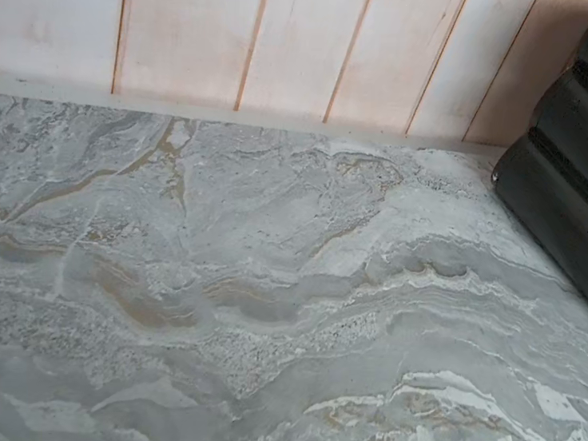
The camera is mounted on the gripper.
From the viewpoint of this shot, is pixel (117, 77) under 0.9 meters away?
a: Yes
b: No
-> a
depth of pixel (357, 286)
a: 2.353 meters
b: 0.321 meters
c: 0.624 meters
d: 1.211 meters
-> b
So how far away from us is pixel (125, 72) in this picture?
a: 0.393 meters
b: 0.207 meters
-> a
Find the distance between pixel (553, 316) and the camera.
a: 0.050 meters
b: 0.181 meters
c: 0.343 meters
d: 0.096 meters
-> c
Depth of pixel (506, 284) from the viewer?
a: 0.351 meters
b: 1.296 meters
c: 0.838 meters
d: 0.542 meters
-> a
Pixel (532, 213) — depth?
a: 0.379 meters
b: 0.198 meters
-> a
Is the separation between pixel (115, 0) and the camera under 0.9 meters?
a: No
b: Yes
-> b
